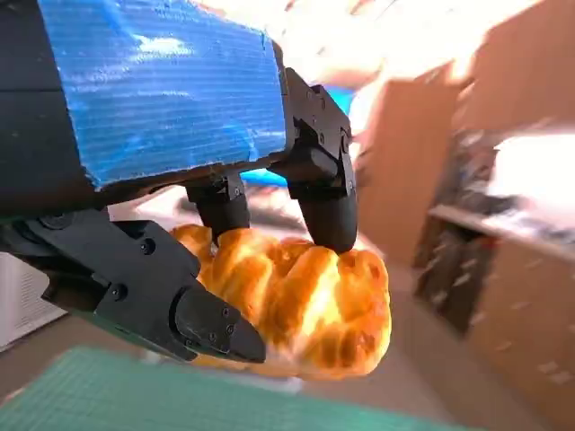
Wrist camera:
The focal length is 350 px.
I'd like the distance from the camera to pixel [478, 60]. (in m) Answer: 2.98
Give me the range from the camera to pixel [555, 328]. (in m) Answer: 1.66
Give the depth of pixel [341, 13] relative to the camera. (in m) Answer: 3.80
What's the depth to pixel [483, 191], in m? Answer: 2.87
